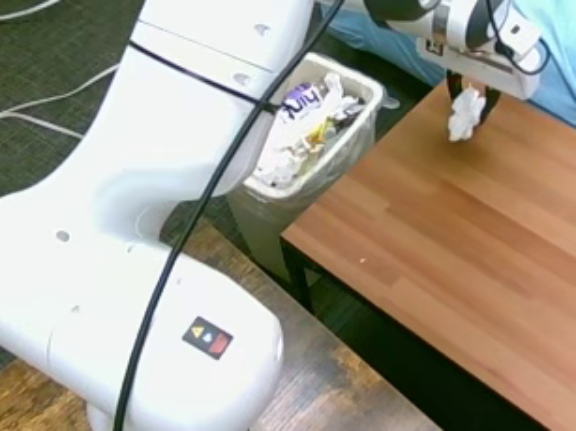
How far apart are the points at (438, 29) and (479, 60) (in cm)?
17.7
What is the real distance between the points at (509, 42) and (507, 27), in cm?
2.7
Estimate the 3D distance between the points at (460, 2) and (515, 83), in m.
0.212
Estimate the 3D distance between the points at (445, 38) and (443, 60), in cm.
19.9
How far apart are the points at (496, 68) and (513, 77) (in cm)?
2.9
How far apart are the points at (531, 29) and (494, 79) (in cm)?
9.7
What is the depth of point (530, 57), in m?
1.046
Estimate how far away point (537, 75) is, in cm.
107.4
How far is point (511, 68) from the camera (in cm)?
106.4
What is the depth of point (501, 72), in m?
1.076
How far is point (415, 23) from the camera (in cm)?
56.3
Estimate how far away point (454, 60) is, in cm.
112.2
